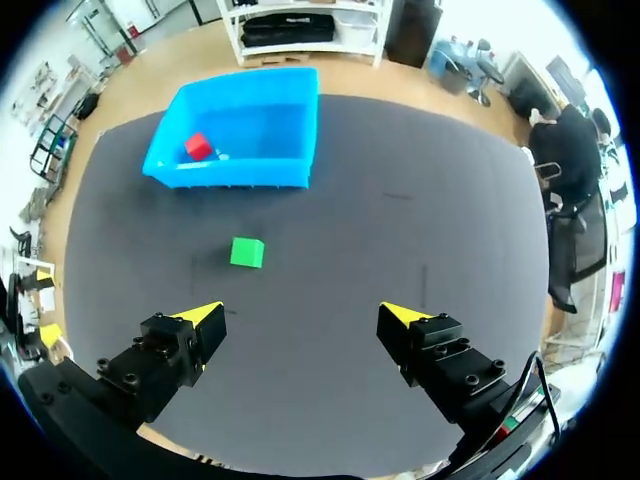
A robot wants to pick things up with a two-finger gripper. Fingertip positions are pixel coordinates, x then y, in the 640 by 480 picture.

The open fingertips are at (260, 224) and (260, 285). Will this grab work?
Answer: Yes

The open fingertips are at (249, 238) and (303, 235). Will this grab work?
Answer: No

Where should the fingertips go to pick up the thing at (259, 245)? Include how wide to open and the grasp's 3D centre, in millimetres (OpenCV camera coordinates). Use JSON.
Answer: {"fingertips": [[247, 274], [255, 233]], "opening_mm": 51, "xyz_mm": [-68, 25, 247]}

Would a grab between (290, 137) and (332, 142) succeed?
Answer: Yes

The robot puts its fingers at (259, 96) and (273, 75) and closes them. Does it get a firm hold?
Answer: Yes

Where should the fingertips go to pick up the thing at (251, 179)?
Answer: [[227, 195], [235, 156]]

